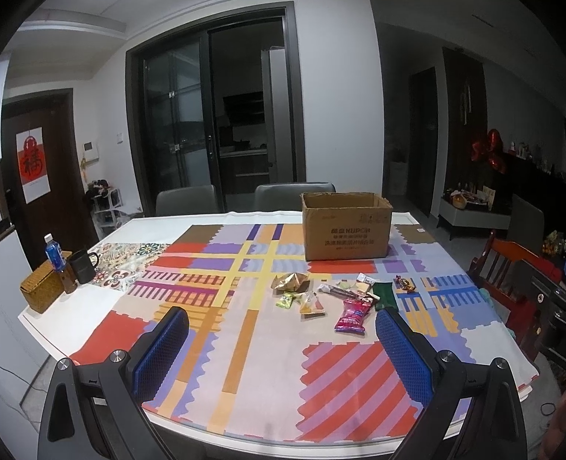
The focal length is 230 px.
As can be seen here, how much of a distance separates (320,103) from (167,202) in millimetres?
1219

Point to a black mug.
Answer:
(82, 266)

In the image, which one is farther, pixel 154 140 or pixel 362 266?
pixel 154 140

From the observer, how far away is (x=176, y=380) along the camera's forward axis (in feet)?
0.963

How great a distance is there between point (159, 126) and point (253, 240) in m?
1.728

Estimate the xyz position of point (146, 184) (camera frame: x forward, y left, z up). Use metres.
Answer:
(1.921, 1.336, 0.466)

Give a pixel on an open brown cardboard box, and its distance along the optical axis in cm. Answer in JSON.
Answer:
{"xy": [345, 225], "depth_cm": 56.6}

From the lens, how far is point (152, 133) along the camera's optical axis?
5.726ft

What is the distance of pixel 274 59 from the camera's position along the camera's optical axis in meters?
1.485

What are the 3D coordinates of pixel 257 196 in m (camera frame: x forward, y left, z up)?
(1.027, 0.116, 0.155)

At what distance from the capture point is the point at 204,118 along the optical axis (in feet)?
5.375

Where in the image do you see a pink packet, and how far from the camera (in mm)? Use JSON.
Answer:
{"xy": [352, 315], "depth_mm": 395}

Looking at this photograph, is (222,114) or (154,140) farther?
(222,114)

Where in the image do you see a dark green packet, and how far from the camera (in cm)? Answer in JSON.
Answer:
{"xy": [384, 294], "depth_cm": 45.6}

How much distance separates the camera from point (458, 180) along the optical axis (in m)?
2.135

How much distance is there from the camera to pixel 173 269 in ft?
2.034

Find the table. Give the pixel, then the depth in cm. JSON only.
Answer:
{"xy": [244, 343], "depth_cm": 37.5}

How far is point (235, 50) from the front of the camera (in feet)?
8.899

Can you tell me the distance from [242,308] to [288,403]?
0.237 metres

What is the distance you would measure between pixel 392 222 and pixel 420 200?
2.753 metres

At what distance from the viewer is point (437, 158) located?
2.352 meters

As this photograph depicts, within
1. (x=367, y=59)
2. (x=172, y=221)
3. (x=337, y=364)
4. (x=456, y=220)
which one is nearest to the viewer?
(x=337, y=364)

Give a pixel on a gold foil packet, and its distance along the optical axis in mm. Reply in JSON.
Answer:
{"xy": [290, 282], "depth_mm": 495}
